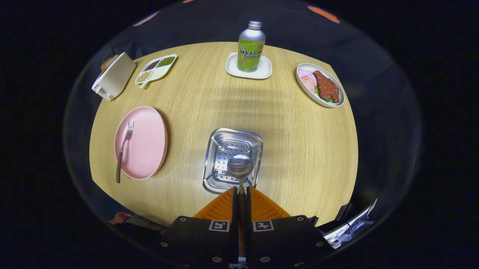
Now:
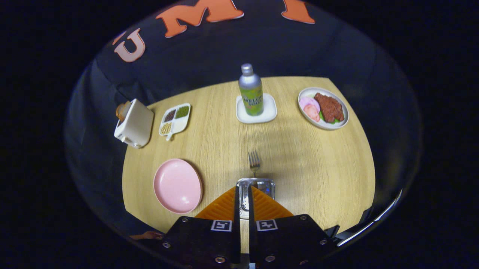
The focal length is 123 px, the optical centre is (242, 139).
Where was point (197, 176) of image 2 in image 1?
[163, 127]
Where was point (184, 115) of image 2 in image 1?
[167, 64]
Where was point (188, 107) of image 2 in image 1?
[173, 58]
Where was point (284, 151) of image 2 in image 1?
[272, 112]
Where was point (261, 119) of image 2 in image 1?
[252, 75]
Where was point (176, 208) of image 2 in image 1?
[134, 171]
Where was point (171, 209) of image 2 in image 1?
[129, 173]
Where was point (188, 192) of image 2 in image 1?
[150, 150]
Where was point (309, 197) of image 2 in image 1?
[293, 175]
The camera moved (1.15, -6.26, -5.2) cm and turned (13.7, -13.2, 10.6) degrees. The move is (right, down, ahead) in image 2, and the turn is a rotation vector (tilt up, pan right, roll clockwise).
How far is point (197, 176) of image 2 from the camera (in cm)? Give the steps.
Same point in image 1: (163, 127)
Lens distortion: too large to triangulate
Depth by eye: about 32.9 cm
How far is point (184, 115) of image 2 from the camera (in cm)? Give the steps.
Same point in image 1: (167, 64)
Lens distortion: too large to triangulate
Depth by eye: about 45.7 cm
